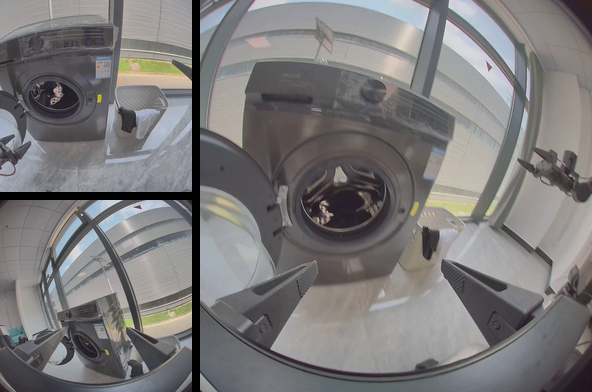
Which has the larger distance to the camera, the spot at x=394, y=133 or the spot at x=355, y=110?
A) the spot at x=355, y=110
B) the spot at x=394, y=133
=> B) the spot at x=394, y=133
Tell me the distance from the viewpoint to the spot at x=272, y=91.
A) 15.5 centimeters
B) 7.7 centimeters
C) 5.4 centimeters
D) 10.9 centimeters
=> A) 15.5 centimeters
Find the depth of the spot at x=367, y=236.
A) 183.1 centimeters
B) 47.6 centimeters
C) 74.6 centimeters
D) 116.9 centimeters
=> B) 47.6 centimeters
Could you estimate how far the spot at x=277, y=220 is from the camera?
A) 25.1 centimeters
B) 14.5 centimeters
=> A) 25.1 centimeters
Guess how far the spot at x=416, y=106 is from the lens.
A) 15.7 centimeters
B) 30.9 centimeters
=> B) 30.9 centimeters
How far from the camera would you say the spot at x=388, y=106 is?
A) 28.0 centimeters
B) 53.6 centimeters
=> A) 28.0 centimeters
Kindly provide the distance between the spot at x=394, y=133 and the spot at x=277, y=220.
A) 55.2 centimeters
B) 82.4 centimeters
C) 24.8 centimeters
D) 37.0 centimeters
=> D) 37.0 centimeters
